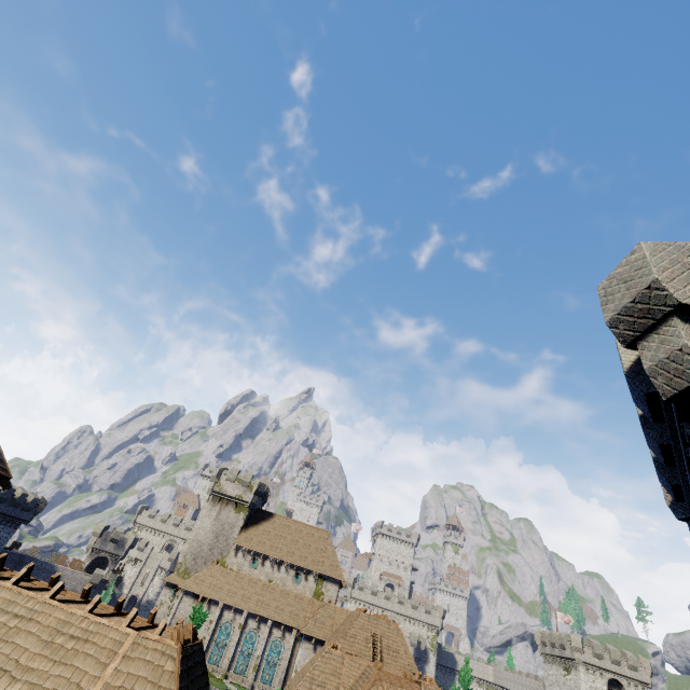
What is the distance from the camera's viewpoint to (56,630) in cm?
1000

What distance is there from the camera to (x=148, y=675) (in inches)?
376

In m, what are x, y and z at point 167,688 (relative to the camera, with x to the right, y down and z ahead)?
(-4.85, 9.39, 9.43)

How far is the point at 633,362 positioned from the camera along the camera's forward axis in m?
8.46

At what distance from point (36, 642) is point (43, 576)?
2333 inches

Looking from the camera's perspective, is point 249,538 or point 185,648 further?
point 249,538

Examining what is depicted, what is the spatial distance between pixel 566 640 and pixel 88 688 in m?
71.8

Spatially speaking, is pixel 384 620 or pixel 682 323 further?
pixel 384 620

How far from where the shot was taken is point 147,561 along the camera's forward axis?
2761 inches

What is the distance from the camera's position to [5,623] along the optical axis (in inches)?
388

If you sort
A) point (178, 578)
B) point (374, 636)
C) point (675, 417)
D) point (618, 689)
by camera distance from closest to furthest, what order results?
point (675, 417) < point (374, 636) < point (178, 578) < point (618, 689)

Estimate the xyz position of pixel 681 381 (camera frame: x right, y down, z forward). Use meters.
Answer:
(5.68, 0.61, 5.81)

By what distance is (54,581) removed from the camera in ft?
41.8

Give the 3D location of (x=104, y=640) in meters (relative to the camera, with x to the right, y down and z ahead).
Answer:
(-7.00, 8.59, 10.02)

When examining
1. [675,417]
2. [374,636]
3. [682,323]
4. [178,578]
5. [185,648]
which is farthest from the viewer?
[178,578]

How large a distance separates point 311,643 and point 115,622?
34.3 m

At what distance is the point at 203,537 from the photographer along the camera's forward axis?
46.5 metres

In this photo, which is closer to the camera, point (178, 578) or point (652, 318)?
point (652, 318)

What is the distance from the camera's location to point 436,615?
7419cm

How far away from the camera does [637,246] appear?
7152 mm

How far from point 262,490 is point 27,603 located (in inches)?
1672

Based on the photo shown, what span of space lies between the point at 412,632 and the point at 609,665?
33221 millimetres

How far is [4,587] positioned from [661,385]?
18030mm
